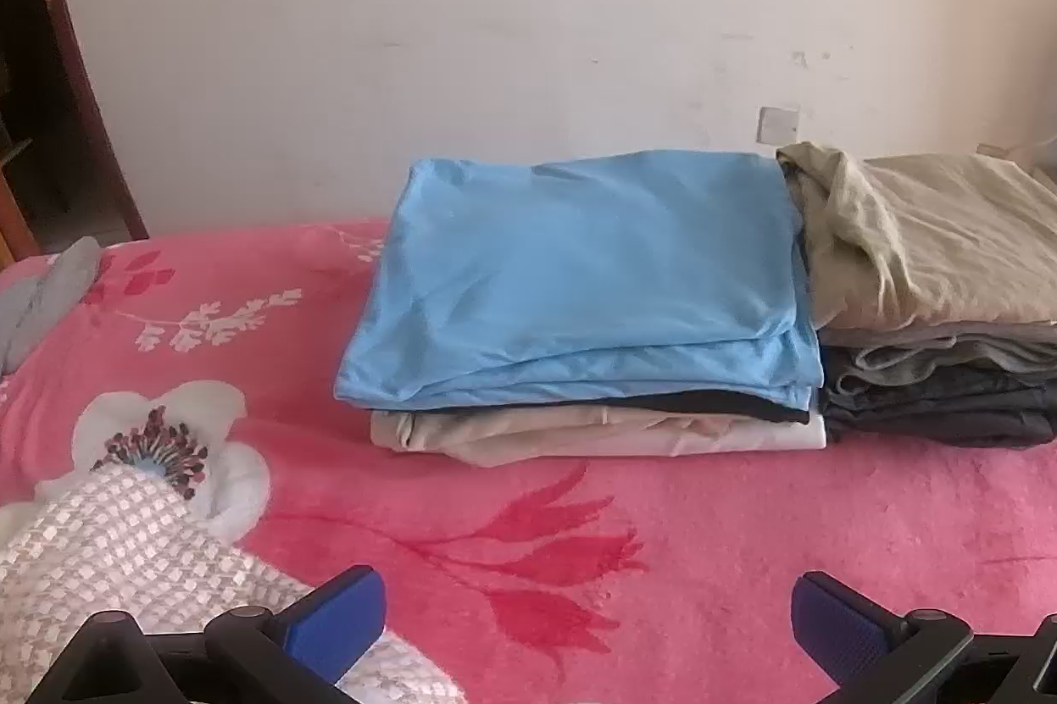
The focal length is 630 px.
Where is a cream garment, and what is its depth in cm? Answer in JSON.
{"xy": [603, 432], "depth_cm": 39.2}
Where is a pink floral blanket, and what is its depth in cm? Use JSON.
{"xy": [756, 546], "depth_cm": 38.6}
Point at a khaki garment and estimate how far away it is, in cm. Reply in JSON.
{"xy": [968, 250], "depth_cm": 37.2}
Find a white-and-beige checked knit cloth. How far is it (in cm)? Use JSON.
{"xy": [78, 589], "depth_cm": 22.6}
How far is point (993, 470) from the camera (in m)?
0.403
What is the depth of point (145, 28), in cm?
97.4
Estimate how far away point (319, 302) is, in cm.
54.0
